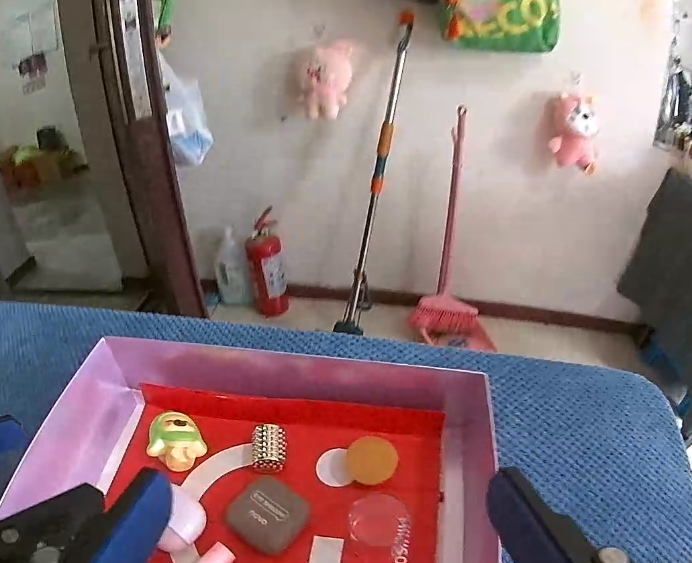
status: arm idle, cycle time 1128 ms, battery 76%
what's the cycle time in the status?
1128 ms

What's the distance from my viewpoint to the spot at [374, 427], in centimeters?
30 centimeters

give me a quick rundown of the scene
A pink-walled box with a red bottom sits on a blue textured surface, holding a few small items like a dark grey case, a studded metallic cylinder and a little figure with a green top. Behind it, a long-handled pole, a broom and a fire extinguisher stand by a pale wall with two pink plush toys hanging on it. A dark-framed doorway is on the left.

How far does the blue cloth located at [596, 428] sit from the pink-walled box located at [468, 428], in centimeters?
15 centimeters

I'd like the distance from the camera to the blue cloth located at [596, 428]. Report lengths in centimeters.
31 centimeters

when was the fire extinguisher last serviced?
Can't tell from the photo when it was last serviced.

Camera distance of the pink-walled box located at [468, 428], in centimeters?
27 centimeters

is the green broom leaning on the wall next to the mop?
The broom leaning there is pink, not green.

